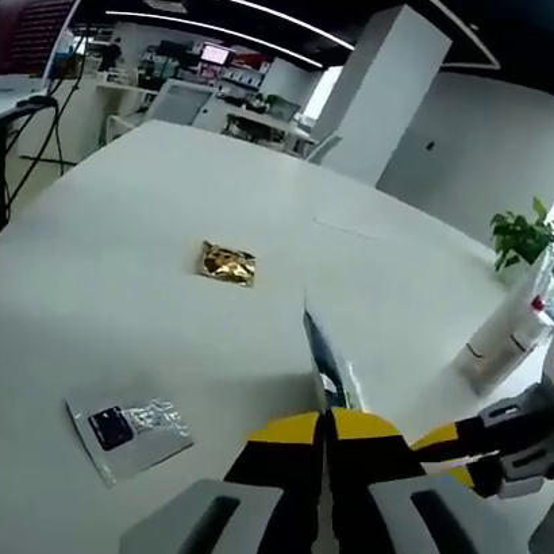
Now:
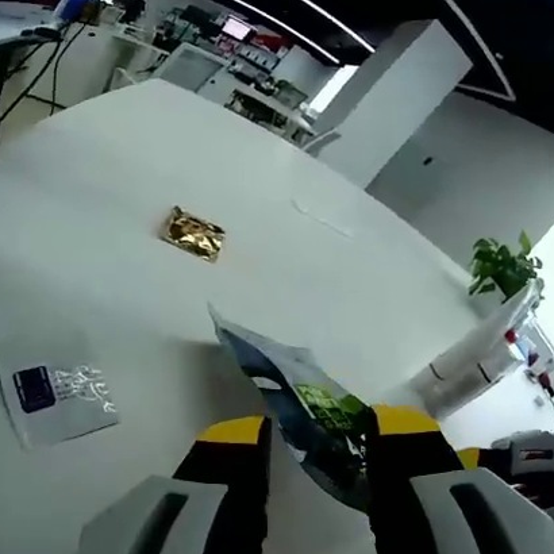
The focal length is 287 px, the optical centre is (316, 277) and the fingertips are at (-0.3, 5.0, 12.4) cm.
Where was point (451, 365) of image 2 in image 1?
[487, 341]
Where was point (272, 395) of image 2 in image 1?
[330, 396]
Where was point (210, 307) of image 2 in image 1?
[257, 328]
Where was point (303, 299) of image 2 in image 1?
[340, 305]
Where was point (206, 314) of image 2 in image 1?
[254, 335]
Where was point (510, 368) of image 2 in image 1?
[541, 334]
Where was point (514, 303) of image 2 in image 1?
[535, 271]
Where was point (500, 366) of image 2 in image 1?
[532, 334]
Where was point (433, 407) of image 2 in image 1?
[477, 384]
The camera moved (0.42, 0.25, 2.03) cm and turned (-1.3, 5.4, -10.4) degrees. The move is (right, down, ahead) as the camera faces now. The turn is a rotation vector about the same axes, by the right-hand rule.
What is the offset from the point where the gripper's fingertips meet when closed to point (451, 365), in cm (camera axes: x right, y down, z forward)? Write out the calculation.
Match in image 1: (487, 341)
Lens distortion: too large to triangulate
Estimated depth: about 28.8 cm
Right of the camera: about 15.4 cm
Down from the camera: about 9.9 cm
Offset = (right, down, depth) - fingertips = (15.4, 9.9, 28.8) - (-0.3, 5.0, 12.4) = (15.7, 4.9, 16.4) cm
Between the fingers? no
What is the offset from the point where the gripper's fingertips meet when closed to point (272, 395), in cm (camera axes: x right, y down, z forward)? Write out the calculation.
Match in image 1: (330, 396)
Lens distortion: too large to triangulate
Estimated depth: about 13.6 cm
Right of the camera: about -2.2 cm
Down from the camera: about 6.0 cm
Offset = (right, down, depth) - fingertips = (-2.2, 6.0, 13.6) - (-0.3, 5.0, 12.4) = (-1.9, 1.0, 1.2) cm
Between the fingers? maybe
